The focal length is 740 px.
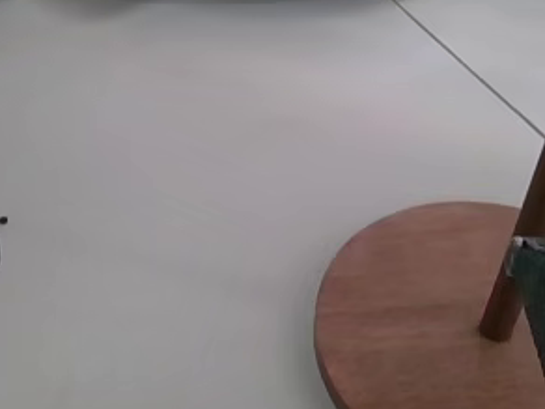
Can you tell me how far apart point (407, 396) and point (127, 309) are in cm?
11.6

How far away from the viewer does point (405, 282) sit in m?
0.313

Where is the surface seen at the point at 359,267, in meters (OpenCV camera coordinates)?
(0.035, 0.027, 0.318)

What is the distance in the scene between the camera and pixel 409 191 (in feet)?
1.183

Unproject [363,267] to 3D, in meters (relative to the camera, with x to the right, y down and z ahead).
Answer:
(0.037, 0.027, 0.318)

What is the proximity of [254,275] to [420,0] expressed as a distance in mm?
243

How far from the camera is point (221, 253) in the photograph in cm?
33.0

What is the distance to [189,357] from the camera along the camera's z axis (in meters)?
0.292

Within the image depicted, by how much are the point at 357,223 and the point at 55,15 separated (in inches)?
9.94

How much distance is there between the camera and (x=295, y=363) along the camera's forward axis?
29.2cm

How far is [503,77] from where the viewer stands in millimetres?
425

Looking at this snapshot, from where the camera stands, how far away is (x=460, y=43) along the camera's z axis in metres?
0.447

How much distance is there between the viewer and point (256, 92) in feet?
1.360

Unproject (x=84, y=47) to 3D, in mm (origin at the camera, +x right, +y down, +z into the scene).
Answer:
(-115, -97, 442)

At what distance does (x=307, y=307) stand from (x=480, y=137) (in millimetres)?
140

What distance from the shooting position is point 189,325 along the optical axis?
302mm

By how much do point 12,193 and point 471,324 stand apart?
0.220 m
